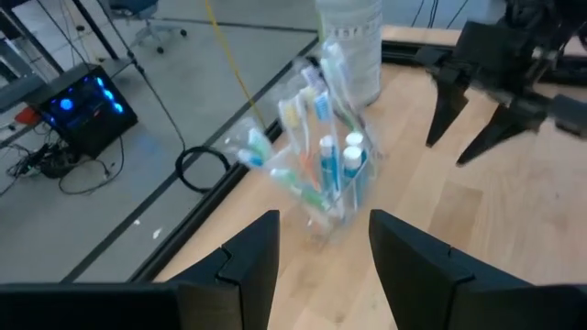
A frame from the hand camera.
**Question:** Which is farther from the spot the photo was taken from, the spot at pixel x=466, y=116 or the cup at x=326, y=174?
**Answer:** the spot at pixel x=466, y=116

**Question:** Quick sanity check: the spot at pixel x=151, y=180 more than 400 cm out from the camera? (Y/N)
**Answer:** N

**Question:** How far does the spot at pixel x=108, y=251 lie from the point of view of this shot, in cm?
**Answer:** around 150.6 cm

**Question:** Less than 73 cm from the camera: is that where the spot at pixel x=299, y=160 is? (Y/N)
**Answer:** Y

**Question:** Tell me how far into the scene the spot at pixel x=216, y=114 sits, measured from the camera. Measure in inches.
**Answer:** around 84.6 in

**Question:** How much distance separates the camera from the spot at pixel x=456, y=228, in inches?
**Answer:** around 14.8 in

